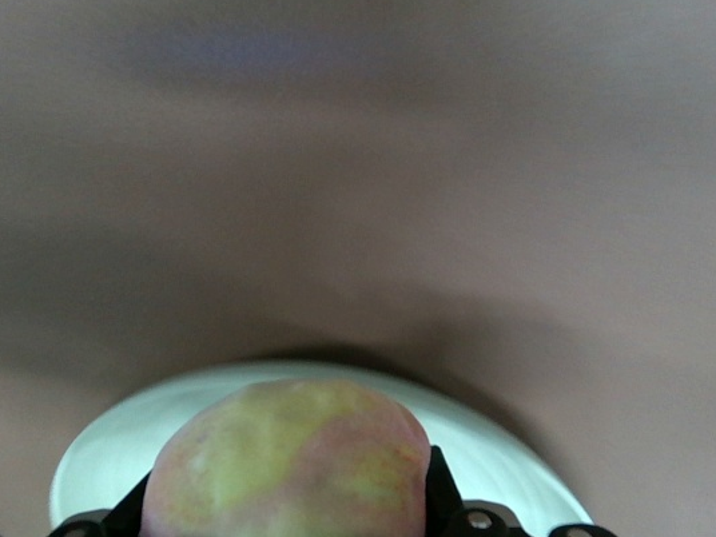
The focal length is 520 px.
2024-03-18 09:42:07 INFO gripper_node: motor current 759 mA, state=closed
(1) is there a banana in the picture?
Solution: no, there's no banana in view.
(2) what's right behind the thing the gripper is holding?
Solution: a pale, whitish plate or dish
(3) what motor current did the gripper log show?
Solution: 759 mA
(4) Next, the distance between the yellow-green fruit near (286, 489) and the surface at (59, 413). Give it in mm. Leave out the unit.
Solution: 162
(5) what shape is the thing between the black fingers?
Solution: rounded, like a ball
